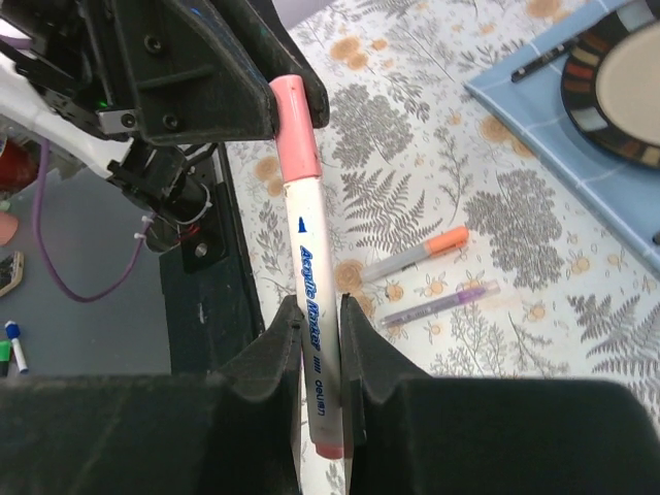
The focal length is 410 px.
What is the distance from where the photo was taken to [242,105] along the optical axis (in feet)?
0.437

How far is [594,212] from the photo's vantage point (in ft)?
1.242

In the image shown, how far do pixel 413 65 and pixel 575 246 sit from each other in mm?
318

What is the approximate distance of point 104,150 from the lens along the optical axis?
1.446ft

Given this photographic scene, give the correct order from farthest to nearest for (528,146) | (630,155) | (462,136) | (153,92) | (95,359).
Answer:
1. (95,359)
2. (462,136)
3. (528,146)
4. (630,155)
5. (153,92)

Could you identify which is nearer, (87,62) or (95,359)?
(87,62)

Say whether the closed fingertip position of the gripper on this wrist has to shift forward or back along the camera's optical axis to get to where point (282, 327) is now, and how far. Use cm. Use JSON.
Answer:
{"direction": "back", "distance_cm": 4.2}

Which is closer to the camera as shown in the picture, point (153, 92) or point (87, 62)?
point (153, 92)

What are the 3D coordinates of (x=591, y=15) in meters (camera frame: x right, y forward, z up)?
(0.294, 0.451, 0.266)

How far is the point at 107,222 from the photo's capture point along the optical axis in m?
0.673

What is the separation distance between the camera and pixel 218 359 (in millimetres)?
480

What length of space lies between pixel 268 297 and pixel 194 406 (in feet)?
1.498

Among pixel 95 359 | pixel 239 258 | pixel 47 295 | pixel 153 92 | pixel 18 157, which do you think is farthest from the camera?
pixel 18 157

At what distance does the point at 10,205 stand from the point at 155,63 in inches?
34.61

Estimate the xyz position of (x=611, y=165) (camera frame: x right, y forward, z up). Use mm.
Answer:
(270, 385, 83)

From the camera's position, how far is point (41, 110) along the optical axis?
0.402 m

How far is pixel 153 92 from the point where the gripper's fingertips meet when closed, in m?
0.111

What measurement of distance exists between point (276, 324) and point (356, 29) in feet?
2.035

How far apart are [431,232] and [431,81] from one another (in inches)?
8.38

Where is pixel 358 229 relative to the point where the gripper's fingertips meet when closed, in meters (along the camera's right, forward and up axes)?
(0.034, 0.324, 0.045)

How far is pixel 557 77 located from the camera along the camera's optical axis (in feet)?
1.456

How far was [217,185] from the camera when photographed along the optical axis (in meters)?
0.592

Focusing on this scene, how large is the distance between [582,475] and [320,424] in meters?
0.107

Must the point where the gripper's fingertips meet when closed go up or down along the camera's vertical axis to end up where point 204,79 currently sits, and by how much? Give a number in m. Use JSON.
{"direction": "up", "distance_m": 0.082}

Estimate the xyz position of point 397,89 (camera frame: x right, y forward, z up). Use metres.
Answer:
(0.089, 0.533, 0.215)

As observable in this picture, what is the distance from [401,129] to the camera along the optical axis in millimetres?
505
